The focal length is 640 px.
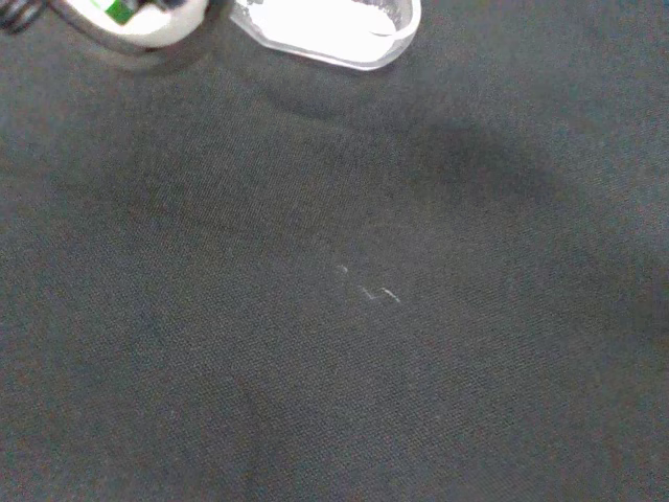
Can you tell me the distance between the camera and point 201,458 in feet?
0.492

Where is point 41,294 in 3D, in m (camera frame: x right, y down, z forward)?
(-0.076, 0.011, 0.165)

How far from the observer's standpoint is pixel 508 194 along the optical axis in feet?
0.623

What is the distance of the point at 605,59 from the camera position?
8.64 inches

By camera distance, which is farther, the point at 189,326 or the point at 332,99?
the point at 332,99

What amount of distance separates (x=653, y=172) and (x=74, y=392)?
17.6 cm

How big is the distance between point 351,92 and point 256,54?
34 mm

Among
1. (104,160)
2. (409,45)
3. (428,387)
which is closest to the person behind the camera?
(428,387)

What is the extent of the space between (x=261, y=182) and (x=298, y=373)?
0.190ft

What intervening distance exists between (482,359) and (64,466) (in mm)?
104

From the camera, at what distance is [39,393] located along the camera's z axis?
0.154 meters

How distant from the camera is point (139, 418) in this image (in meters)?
0.153

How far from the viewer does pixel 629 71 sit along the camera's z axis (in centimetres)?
21.8

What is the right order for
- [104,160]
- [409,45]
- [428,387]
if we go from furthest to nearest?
1. [409,45]
2. [104,160]
3. [428,387]

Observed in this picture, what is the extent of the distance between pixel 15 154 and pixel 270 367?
9.8 cm

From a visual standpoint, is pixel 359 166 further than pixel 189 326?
Yes

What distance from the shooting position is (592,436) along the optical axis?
0.160 metres

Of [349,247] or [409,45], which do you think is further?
[409,45]

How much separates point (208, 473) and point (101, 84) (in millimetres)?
122

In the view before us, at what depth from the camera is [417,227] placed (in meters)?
0.182

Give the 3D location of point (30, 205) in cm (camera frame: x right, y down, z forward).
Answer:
(-8.4, -1.3, 17.7)

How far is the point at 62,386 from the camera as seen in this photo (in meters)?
0.155

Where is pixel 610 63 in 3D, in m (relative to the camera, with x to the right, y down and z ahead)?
(0.093, -0.064, 0.219)
